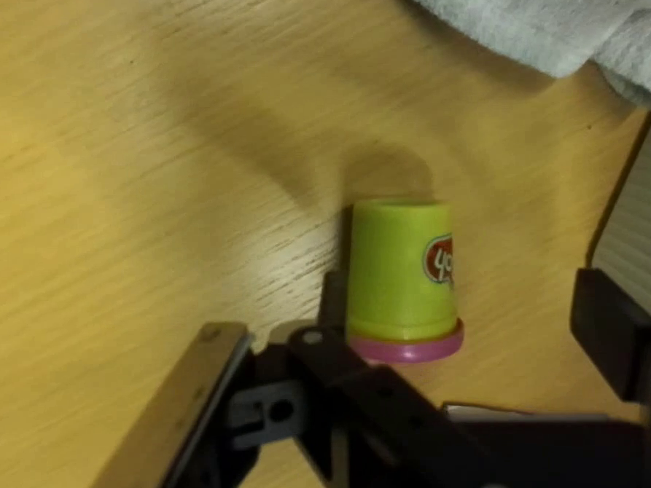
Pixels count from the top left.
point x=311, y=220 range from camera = 218 mm
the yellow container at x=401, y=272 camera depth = 182 mm
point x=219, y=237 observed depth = 216 mm
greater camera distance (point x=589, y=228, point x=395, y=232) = point x=589, y=228
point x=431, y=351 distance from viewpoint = 185 mm
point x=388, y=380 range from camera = 93 mm
